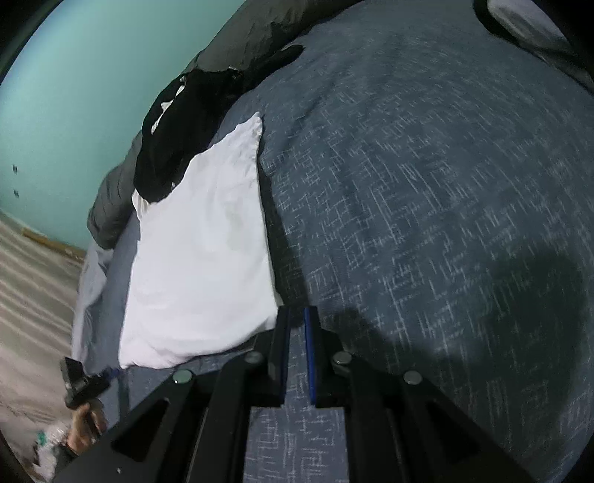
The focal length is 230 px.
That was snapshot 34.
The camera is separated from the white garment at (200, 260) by 0.247 metres.
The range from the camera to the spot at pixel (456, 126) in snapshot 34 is 0.118 metres.
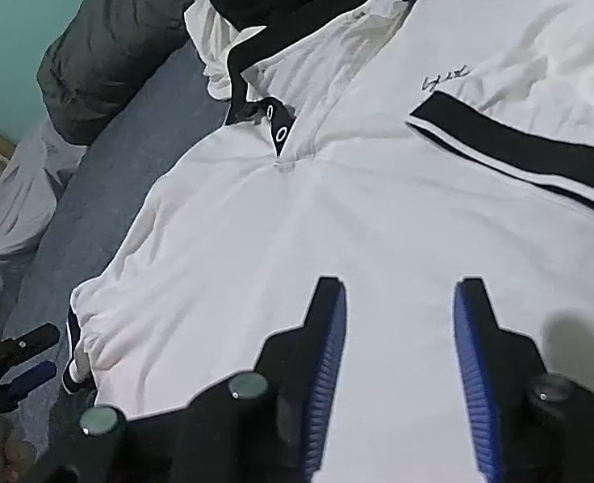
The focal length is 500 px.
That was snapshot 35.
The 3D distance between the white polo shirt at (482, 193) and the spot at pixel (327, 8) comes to 0.296 metres.
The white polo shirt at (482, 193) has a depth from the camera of 0.186 metres.
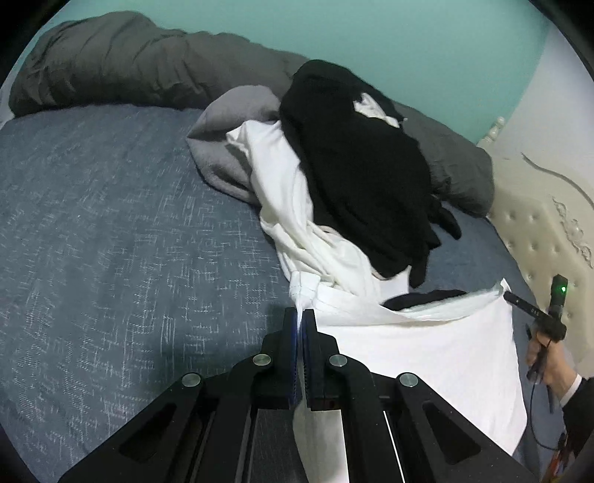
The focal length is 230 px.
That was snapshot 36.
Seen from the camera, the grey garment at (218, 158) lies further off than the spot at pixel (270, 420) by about 0.129 metres.
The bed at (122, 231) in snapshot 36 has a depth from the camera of 0.166 metres.
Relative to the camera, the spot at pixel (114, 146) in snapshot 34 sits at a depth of 0.883 metres.
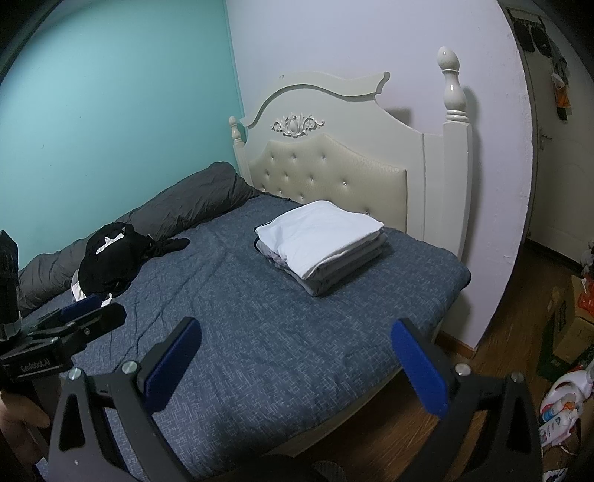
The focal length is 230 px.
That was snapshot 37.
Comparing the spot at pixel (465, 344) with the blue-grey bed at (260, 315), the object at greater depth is the spot at pixel (465, 344).
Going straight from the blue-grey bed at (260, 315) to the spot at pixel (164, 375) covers 0.474 metres.
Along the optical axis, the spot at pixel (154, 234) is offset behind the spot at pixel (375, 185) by 0.381 metres.
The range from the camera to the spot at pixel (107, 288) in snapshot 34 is 0.858 metres.
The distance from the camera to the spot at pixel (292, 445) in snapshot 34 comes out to 0.118 metres.
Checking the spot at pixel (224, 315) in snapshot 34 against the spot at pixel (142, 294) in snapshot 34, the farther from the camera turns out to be the spot at pixel (142, 294) in snapshot 34.
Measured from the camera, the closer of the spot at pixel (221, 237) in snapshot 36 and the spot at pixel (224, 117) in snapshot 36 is the spot at pixel (221, 237) in snapshot 36.
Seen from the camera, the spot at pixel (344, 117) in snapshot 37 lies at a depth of 0.668 metres.
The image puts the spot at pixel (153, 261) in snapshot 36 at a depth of 0.164 metres.
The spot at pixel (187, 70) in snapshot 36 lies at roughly 0.302 metres from the camera.
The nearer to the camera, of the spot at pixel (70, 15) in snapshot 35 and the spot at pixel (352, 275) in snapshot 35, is the spot at pixel (352, 275) in snapshot 35.
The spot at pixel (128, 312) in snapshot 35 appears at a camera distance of 0.396 metres.
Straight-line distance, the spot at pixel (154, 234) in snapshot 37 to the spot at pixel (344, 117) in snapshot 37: 1.092 metres.
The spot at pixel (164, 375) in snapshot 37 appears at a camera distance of 0.073 metres.
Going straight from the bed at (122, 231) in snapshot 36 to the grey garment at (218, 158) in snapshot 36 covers 0.145 metres.
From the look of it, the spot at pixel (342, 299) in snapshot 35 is 0.123 metres from the camera.
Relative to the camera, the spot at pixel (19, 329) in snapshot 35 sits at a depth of 0.852 metres.
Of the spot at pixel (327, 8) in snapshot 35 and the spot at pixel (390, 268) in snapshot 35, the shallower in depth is the spot at pixel (390, 268) in snapshot 35.
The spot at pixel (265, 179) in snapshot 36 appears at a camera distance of 0.221 metres.
